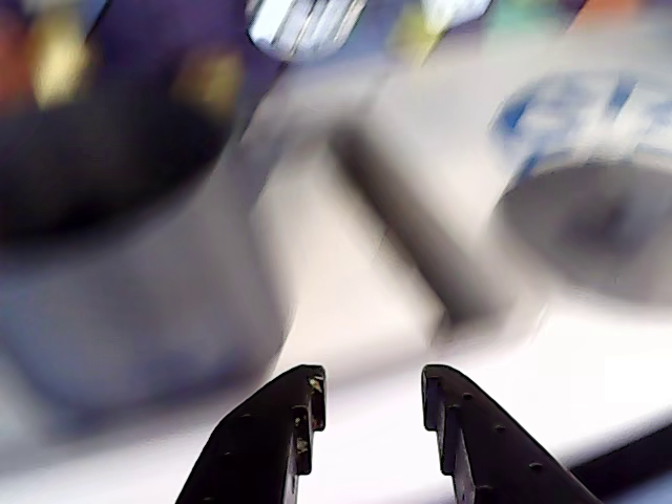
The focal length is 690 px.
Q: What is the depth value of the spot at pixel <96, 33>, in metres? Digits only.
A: 0.327
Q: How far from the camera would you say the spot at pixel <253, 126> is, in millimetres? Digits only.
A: 393
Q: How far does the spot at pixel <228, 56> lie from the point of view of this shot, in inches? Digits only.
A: 14.2
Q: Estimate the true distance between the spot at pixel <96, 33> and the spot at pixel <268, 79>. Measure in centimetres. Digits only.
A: 9.5
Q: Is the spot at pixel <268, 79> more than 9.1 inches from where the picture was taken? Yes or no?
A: Yes.
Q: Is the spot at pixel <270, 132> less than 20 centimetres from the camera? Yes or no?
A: No.
